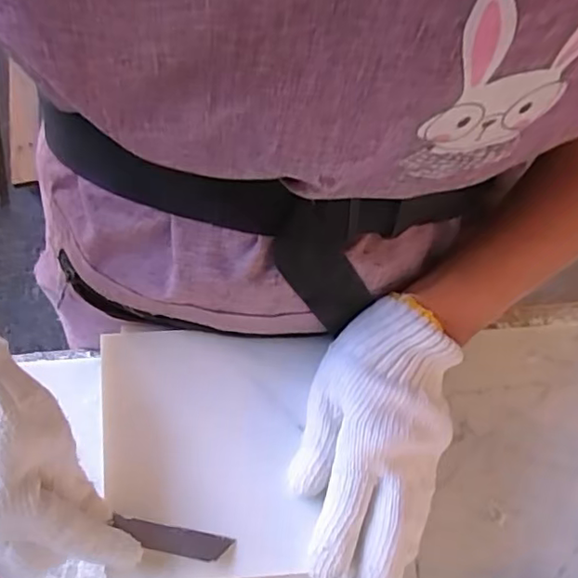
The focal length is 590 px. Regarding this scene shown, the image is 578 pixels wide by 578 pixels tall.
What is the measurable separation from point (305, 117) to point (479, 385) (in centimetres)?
30.6

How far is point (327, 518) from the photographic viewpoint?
1.019 ft

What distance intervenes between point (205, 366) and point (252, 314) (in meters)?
0.047

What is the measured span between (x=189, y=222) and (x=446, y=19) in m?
0.169

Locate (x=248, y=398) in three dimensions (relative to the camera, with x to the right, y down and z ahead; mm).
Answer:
(-25, 69, 353)

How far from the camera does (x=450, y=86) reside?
19.9 cm

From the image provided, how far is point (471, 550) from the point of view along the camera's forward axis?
395 mm

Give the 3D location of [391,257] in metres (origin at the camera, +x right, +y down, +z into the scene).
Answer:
(0.054, -0.013, 0.337)

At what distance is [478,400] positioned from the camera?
17.50 inches

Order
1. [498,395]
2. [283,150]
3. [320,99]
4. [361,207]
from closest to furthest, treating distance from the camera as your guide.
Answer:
[320,99], [283,150], [361,207], [498,395]

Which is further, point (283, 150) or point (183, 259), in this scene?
point (183, 259)

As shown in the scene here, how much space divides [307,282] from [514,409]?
0.700 ft

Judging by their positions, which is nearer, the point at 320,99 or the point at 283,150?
the point at 320,99

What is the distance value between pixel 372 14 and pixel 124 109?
90 millimetres

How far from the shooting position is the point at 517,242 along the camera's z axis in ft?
1.071

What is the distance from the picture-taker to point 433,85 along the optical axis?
7.80 inches

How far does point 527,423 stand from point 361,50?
32.9 centimetres

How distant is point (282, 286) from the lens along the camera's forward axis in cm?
31.8

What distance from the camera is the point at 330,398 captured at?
0.330 meters

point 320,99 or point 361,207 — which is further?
point 361,207

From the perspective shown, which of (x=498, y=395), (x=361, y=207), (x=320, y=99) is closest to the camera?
(x=320, y=99)

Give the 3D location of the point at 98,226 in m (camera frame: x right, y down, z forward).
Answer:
(-0.106, -0.031, 0.328)

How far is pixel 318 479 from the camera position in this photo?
321 millimetres
